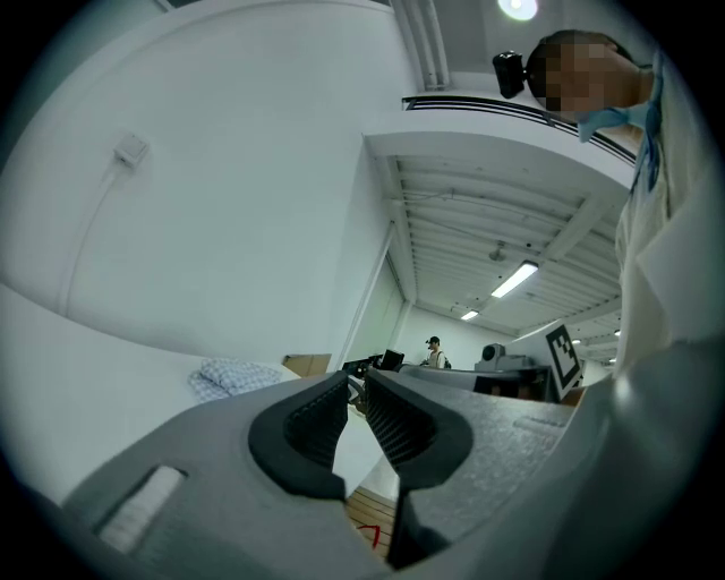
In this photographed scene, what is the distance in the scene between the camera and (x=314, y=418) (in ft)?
0.222

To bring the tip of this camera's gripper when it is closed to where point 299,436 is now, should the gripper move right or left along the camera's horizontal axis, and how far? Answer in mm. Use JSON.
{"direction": "left", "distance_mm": 33}

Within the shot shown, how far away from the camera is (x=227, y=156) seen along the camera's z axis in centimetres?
44.3

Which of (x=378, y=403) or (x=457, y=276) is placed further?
(x=457, y=276)

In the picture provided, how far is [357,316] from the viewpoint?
1904 mm

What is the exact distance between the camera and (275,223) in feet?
2.442

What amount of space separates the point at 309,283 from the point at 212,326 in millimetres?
618

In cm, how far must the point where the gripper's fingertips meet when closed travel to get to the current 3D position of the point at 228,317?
78.4

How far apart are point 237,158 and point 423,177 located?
1714mm

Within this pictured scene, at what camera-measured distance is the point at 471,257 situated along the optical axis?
2.427 m

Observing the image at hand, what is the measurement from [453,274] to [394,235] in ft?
5.246

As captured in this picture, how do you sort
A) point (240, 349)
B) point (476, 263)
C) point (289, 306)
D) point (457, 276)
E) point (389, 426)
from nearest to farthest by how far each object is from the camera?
1. point (389, 426)
2. point (240, 349)
3. point (289, 306)
4. point (476, 263)
5. point (457, 276)

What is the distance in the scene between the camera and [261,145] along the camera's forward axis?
53.5 cm

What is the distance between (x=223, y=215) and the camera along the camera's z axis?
20.43 inches

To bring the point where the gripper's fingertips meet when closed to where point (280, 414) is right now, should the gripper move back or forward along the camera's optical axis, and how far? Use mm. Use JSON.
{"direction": "back", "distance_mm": 57}

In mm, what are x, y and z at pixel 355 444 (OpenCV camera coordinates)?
(-14, 450, 385)

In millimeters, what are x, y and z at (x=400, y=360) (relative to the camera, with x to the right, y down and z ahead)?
(877, 1618, 3512)

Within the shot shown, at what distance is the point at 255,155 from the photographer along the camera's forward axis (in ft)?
1.754

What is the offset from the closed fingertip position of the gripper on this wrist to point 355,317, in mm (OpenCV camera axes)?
(-64, 295, 1787)

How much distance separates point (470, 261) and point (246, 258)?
9.736 feet

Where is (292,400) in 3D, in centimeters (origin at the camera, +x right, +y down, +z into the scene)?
(-3.0, 5.0, 6.5)

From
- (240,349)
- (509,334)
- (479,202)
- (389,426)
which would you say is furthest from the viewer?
(509,334)

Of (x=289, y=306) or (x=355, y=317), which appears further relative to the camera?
(x=355, y=317)

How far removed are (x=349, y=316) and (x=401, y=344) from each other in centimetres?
371.2

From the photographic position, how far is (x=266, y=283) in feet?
2.585

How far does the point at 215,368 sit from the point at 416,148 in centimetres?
166.8
